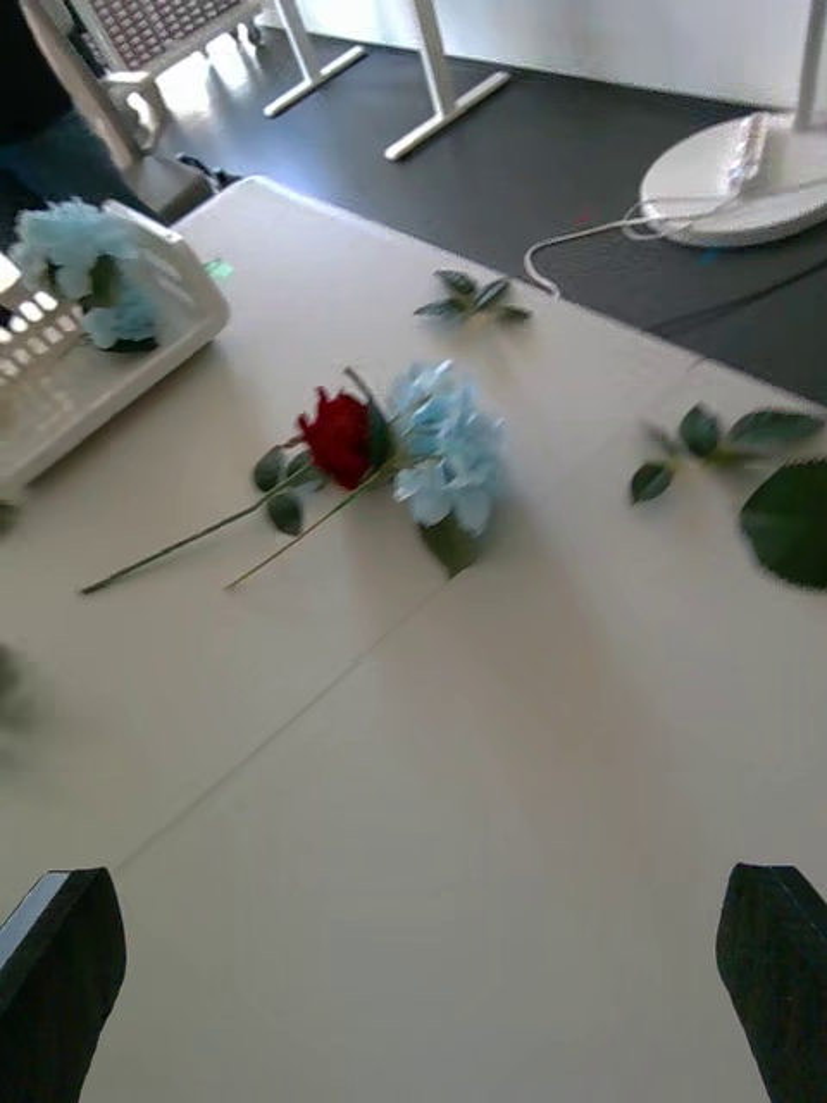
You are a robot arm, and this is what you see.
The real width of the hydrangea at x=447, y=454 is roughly 8.4 centimetres.
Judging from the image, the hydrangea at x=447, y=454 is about 12.5 centimetres long.
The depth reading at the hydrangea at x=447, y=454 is 51.5 centimetres.
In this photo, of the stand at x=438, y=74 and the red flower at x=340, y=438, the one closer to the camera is the red flower.
